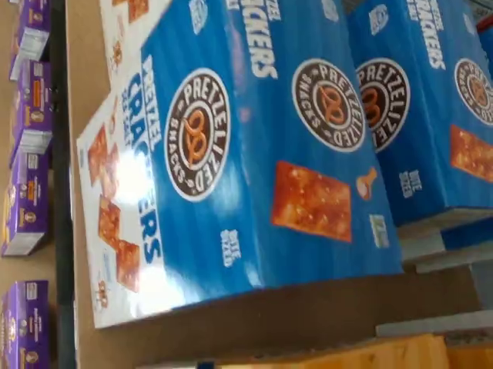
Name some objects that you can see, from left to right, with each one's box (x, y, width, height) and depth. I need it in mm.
- purple snack box: [1, 281, 49, 88], 695 mm
- purple snack box: [1, 151, 48, 105], 759 mm
- purple snack box: [9, 60, 43, 106], 805 mm
- purple snack box: [9, 0, 41, 81], 890 mm
- blue pretzel cracker box: [77, 0, 324, 327], 172 mm
- blue pretzel cracker box: [348, 0, 145, 237], 250 mm
- blue pretzel cracker box: [401, 218, 92, 46], 331 mm

